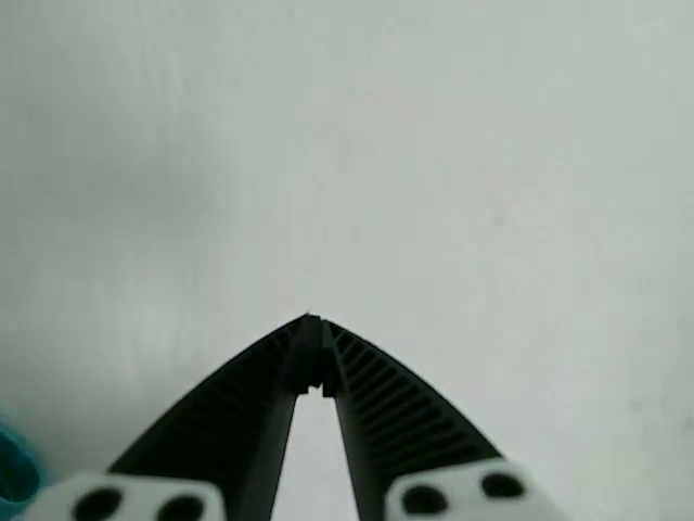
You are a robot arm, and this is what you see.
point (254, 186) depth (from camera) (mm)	182
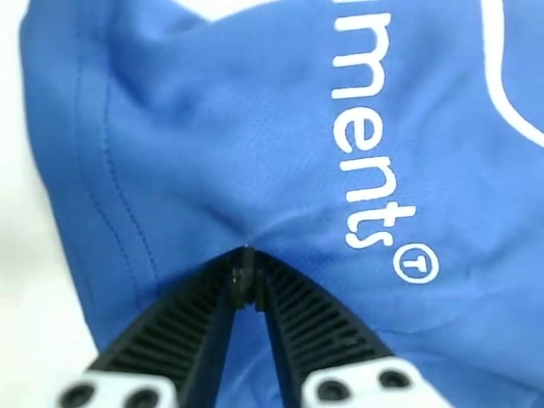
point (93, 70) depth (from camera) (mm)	107
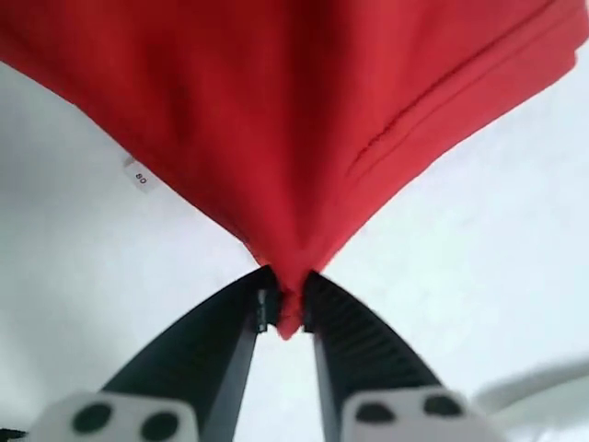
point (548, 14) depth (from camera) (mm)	138
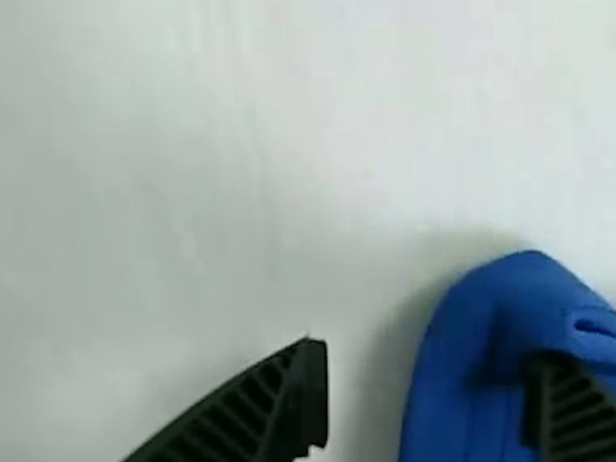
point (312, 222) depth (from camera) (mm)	125
